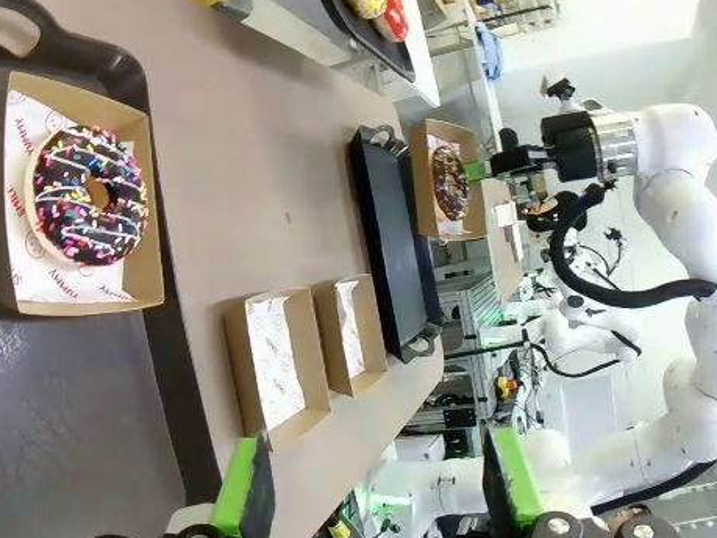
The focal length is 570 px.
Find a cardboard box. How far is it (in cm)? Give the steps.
Position in the image: (297, 302)
Edges: (265, 294), (291, 439)
Apparent size = sqrt((291 - 265)^2 + (439 - 294)^2) = 147 px
Physical size: about 15.1 cm
Depth = focal length * physical size / apparent size = 570 * 15.1 / 147 = 58.6 cm
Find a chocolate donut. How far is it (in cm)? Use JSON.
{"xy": [83, 161], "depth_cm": 31.7}
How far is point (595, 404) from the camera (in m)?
2.519
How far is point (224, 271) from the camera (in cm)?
51.8
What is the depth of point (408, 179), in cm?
115.4
